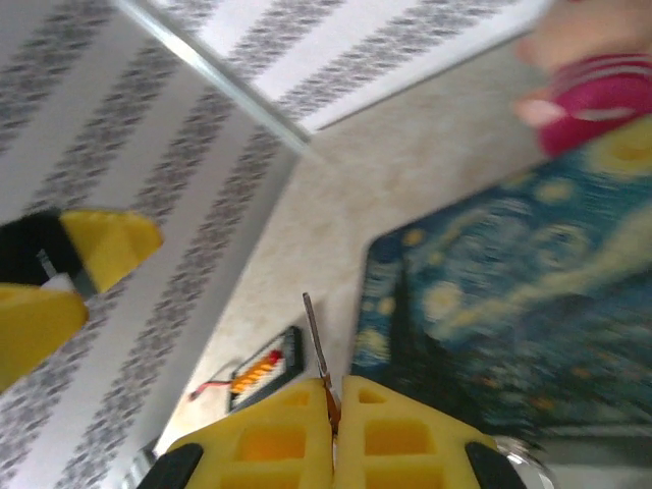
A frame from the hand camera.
Is it the spot at (357, 138) or the spot at (297, 324) that's farther from the camera?
[A] the spot at (357, 138)
[B] the spot at (297, 324)
[A] the spot at (357, 138)
So how far away from us is the spot at (311, 192) in this picture?
[A] 3.288 m
[B] 2.018 m
[C] 0.760 m
[D] 1.238 m
[C] 0.760 m
Which of the spot at (41, 388) and the spot at (120, 221) is at the front, depth-wise?
[A] the spot at (120, 221)
[B] the spot at (41, 388)
[A] the spot at (120, 221)
how far between the spot at (41, 388) and the spot at (311, 192)
[A] 0.335 m
[B] 0.571 m
[B] 0.571 m
Please give distance of the spot at (466, 355) from the spot at (357, 138).
[A] 0.885 m
[B] 0.344 m
[C] 0.552 m
[C] 0.552 m
depth from camera for the spot at (466, 355)
[A] 0.247 m
[B] 0.810 m
[C] 0.447 m
[A] 0.247 m
Along the viewing direction, how far away is the spot at (236, 52)?
[A] 1.450 m
[B] 2.649 m
[C] 0.794 m
[D] 4.840 m
[C] 0.794 m
